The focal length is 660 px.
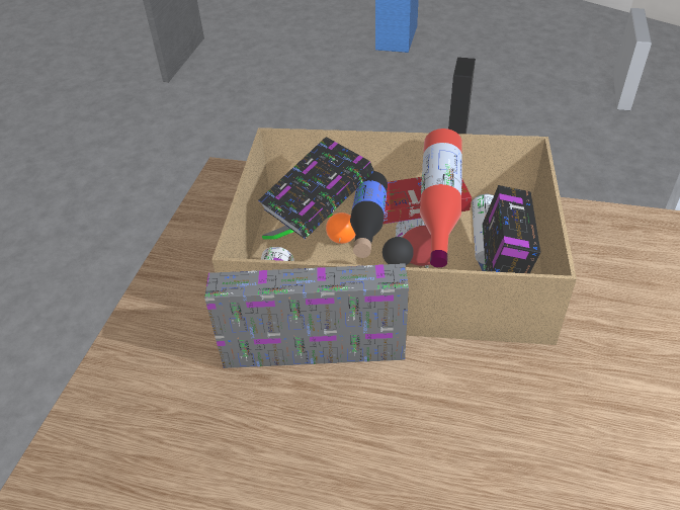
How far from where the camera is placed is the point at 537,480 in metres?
1.00

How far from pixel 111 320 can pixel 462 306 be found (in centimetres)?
65.8

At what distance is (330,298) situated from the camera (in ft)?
3.43

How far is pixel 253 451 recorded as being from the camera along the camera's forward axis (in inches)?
41.26

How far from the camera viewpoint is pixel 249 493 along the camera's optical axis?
99.9 cm

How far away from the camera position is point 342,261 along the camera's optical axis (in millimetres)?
1343

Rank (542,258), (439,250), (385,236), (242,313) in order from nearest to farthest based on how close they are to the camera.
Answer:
(242,313), (439,250), (542,258), (385,236)

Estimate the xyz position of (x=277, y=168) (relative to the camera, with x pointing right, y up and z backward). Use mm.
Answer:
(-138, 192, -1466)

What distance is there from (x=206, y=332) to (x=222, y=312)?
0.600 ft

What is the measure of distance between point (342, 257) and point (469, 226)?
0.927ft

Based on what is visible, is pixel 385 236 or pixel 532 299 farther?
pixel 385 236

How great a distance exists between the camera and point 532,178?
1.41 meters

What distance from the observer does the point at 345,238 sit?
4.419ft

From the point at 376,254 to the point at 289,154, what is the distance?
0.974ft

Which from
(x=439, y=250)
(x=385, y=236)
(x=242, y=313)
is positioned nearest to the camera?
(x=242, y=313)

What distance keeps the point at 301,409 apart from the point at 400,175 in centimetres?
58.4

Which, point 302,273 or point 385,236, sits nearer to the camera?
point 302,273

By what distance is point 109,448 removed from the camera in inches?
41.76

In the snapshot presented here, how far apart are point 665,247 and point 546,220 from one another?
27.2 centimetres

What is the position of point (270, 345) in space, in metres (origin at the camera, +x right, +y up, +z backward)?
(-0.118, -0.154, -1.125)

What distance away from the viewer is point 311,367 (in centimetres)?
116.1

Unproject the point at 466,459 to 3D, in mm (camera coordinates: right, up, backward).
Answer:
(197, -318, -1025)
